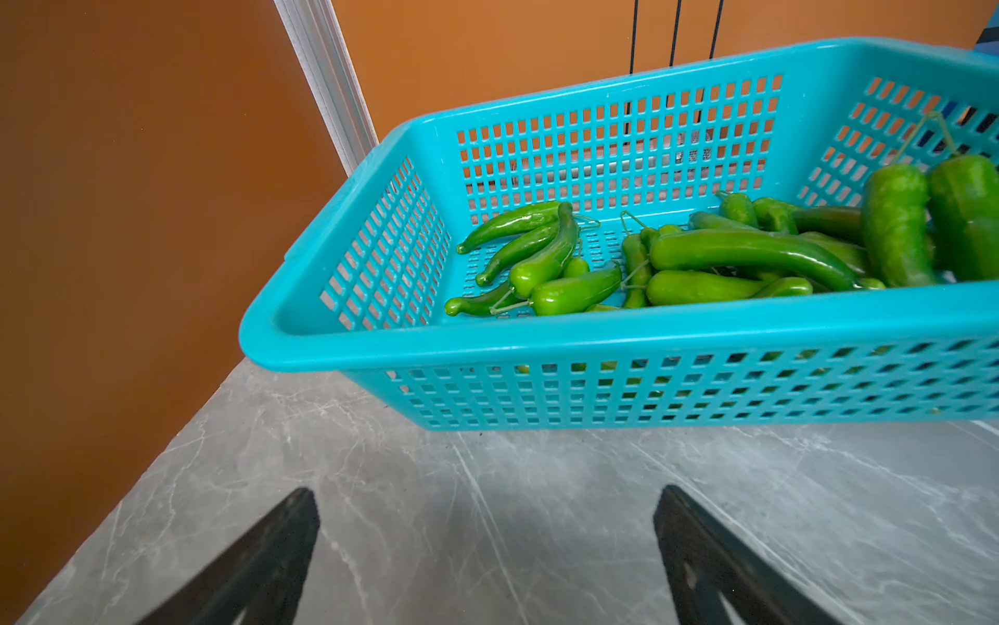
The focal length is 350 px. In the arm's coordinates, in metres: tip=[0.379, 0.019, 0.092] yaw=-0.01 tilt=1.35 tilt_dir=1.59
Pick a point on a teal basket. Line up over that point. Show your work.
Teal basket: at (785, 122)
Where the gripper would land: (517, 591)
Gap right in the picture ≈ 0.231 m
Gap up in the picture ≈ 0.248 m
Picture right, in the arm's axes = (cos(yaw), sin(yaw)) = (cos(-0.01), sin(-0.01)) = (1.000, -0.010)
Picture up, in the arm's axes = (-sin(yaw), cos(yaw)) = (0.010, 1.000)
Move = gap right * picture right + gap up * picture up = 0.231 * (1.000, -0.010) + 0.248 * (0.010, 1.000) = (0.233, 0.246) m
Target = tip + move = (0.379, 0.019) + (0.233, 0.246) = (0.612, 0.265) m
Length of the move = sqrt(0.233^2 + 0.246^2) = 0.339 m
Already lined up (within 0.02 m)? 0.339 >= 0.02, so no
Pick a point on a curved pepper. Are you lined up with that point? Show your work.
Curved pepper: at (542, 267)
Where the gripper would land: (517, 591)
Gap right in the picture ≈ 0.031 m
Gap up in the picture ≈ 0.142 m
Picture right, in the arm's axes = (cos(yaw), sin(yaw)) = (cos(-0.01), sin(-0.01)) = (1.000, -0.010)
Picture up, in the arm's axes = (-sin(yaw), cos(yaw)) = (0.010, 1.000)
Move = gap right * picture right + gap up * picture up = 0.031 * (1.000, -0.010) + 0.142 * (0.010, 1.000) = (0.032, 0.142) m
Target = tip + move = (0.379, 0.019) + (0.032, 0.142) = (0.411, 0.161) m
Length of the move = sqrt(0.032^2 + 0.142^2) = 0.146 m
Lined up (within 0.02 m)? 0.146 >= 0.02, so no
